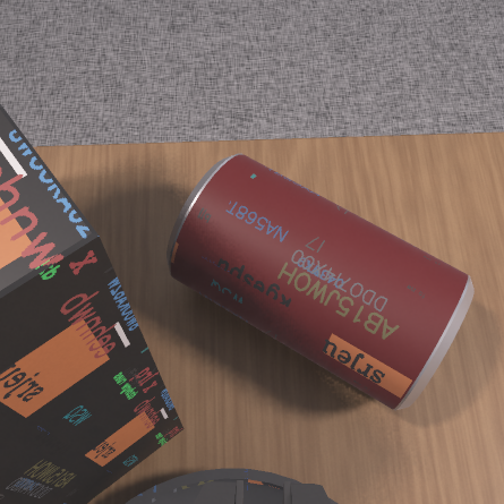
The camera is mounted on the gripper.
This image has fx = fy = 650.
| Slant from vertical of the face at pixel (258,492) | 51 deg |
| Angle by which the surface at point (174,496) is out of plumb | 46 deg |
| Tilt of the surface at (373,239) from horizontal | 28 deg |
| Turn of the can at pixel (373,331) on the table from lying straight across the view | 32 deg |
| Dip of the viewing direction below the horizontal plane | 65 deg |
